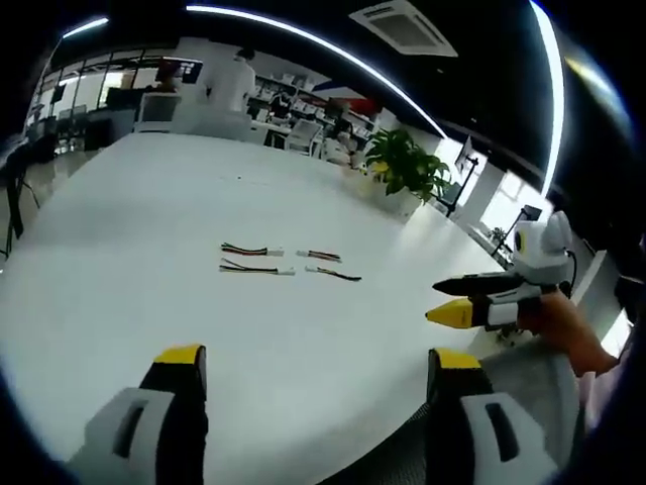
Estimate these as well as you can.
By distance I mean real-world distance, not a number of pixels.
Straight-line distance, pixel x=234, y=245 to pixel x=176, y=220: 11 cm.
Straight-line distance, pixel x=257, y=101 to pixel x=251, y=376: 587 cm.
Straight-line distance, pixel x=256, y=125 to pixel x=316, y=409: 327 cm.
The depth at pixel x=316, y=409 is 15 cm.
From the camera, pixel x=245, y=225 is more distant than pixel x=234, y=245 by 5 cm.
